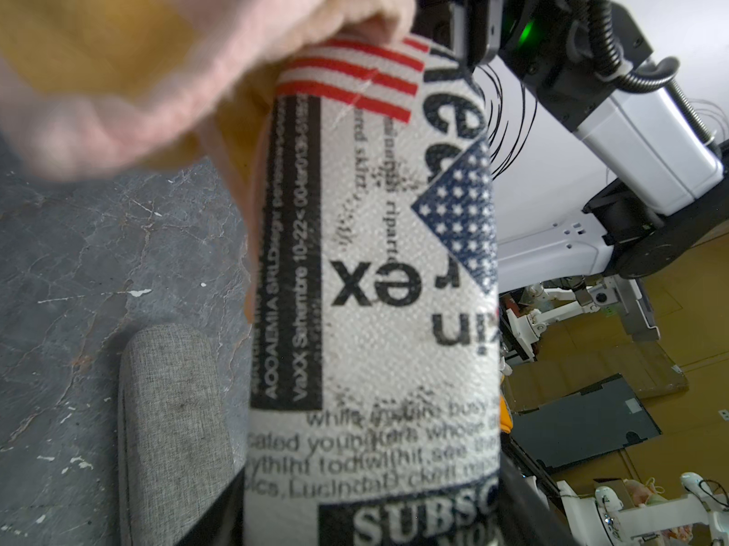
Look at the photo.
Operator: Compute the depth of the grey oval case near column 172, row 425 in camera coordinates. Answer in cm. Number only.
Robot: 20.8
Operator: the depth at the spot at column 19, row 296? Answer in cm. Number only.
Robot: 21.1
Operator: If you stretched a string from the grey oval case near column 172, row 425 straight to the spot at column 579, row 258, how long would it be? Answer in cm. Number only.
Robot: 42.6
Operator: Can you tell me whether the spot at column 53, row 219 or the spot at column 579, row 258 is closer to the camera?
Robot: spot at column 53, row 219
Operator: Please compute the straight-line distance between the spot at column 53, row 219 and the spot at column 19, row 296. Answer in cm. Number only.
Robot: 6.5
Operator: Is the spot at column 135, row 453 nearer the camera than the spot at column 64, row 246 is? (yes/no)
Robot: Yes.
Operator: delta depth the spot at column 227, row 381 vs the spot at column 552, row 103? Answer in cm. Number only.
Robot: 7.1
